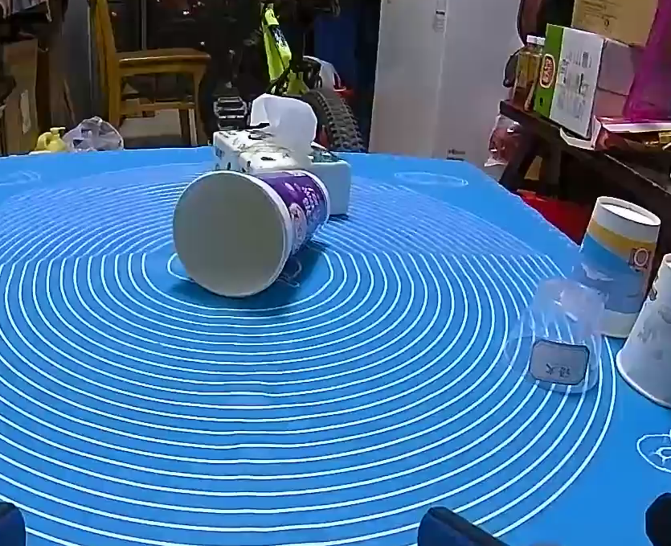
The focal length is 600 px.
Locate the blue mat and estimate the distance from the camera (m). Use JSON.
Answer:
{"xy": [145, 421], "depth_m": 0.273}

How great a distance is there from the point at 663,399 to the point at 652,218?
13.6cm

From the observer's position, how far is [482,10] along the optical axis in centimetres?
150.8

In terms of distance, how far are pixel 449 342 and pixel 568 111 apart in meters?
0.99

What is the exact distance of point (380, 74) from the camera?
211.7 centimetres

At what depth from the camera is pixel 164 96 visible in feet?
7.79

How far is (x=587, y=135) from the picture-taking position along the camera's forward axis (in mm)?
1119

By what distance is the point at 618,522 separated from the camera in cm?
24.8

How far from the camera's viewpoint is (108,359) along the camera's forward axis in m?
0.32

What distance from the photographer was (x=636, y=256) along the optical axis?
1.295 ft

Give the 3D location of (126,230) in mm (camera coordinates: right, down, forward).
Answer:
(-173, -39, 484)

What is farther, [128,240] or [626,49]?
[626,49]

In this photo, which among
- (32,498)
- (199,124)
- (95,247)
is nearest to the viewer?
(32,498)

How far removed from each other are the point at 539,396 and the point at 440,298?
0.12 m

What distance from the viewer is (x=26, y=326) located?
337mm

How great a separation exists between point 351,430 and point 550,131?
1.14 meters

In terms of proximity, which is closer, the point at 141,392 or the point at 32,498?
the point at 32,498

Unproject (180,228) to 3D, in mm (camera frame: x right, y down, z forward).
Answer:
(-101, -31, 389)
